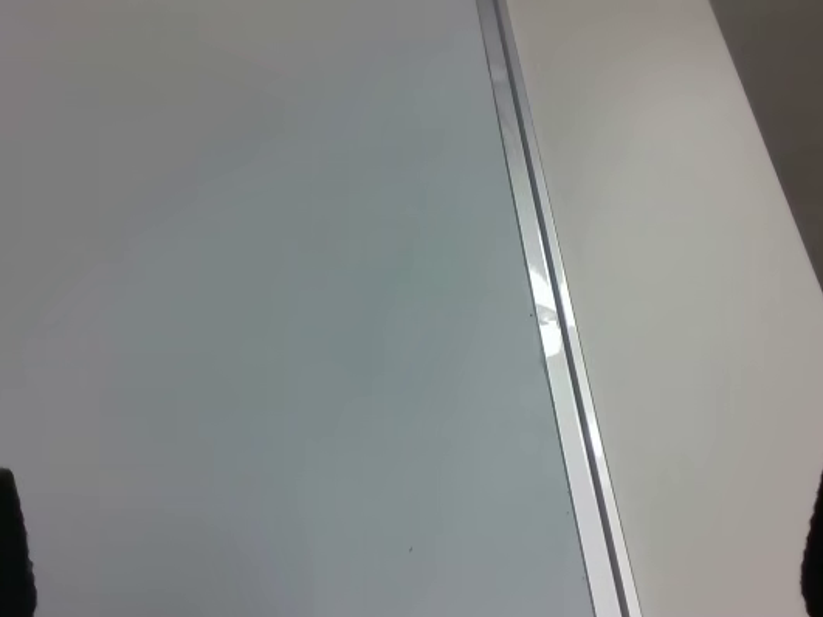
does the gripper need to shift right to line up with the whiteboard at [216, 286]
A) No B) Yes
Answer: A)
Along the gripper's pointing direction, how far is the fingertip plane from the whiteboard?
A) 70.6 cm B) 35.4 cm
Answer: B)
